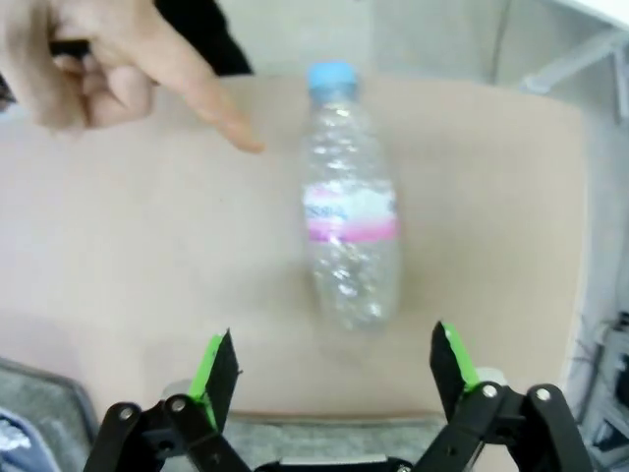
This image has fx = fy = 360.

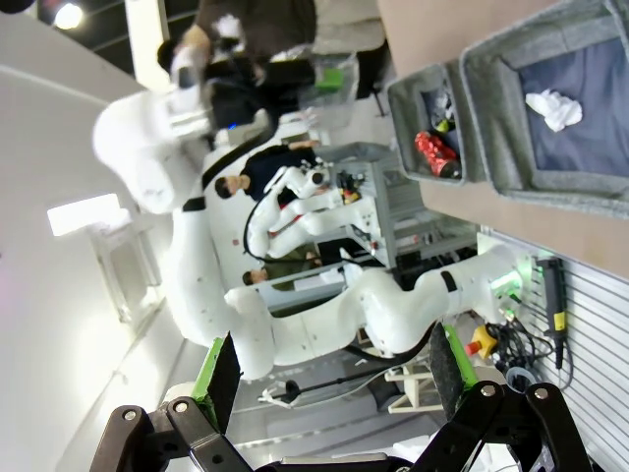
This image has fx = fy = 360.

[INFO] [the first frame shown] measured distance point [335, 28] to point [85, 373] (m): 1.14
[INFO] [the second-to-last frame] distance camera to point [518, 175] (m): 0.24
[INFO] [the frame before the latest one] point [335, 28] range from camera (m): 1.01
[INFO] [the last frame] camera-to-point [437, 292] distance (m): 0.77
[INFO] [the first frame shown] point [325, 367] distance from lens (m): 0.27
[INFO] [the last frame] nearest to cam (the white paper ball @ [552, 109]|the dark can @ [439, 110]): white paper ball
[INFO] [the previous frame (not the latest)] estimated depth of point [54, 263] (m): 0.28
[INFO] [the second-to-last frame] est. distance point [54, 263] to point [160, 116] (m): 0.17
